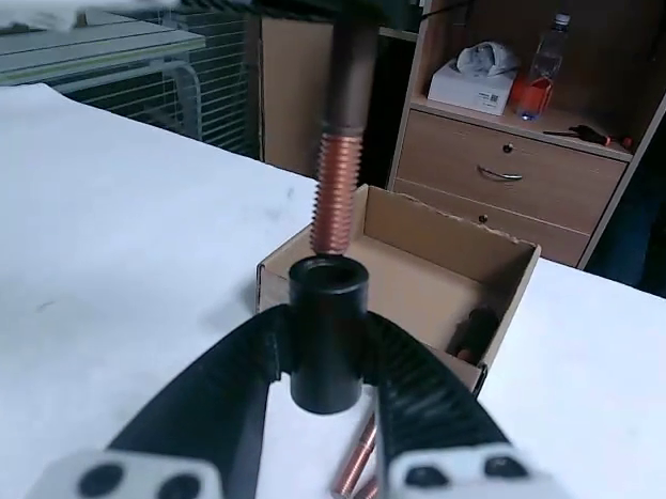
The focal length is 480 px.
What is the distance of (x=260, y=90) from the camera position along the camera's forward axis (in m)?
1.147

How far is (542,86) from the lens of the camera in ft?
3.625

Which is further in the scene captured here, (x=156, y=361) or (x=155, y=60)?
(x=155, y=60)

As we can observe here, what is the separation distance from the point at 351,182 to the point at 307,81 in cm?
123.4

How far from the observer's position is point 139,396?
277 mm

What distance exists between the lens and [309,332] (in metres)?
0.126

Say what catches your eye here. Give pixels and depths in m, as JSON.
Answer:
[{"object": "box", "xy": [440, 234], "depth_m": 0.401}, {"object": "black sleeve", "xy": [328, 330], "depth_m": 0.125}]

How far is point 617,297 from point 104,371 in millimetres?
398

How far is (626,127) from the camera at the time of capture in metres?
1.125

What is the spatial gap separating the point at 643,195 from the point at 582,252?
0.253 m

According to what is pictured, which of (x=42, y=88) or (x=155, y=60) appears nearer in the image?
(x=42, y=88)

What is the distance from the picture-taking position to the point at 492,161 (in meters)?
1.139

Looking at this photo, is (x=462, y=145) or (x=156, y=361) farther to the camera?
(x=462, y=145)

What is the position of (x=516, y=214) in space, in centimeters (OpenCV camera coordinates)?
(45.2, -8.7, 117.8)

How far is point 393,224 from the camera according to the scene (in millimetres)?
420

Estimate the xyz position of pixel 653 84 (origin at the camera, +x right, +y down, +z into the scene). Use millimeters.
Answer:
(691, -355, 1025)

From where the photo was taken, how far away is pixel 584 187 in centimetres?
107.6

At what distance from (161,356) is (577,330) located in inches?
11.89
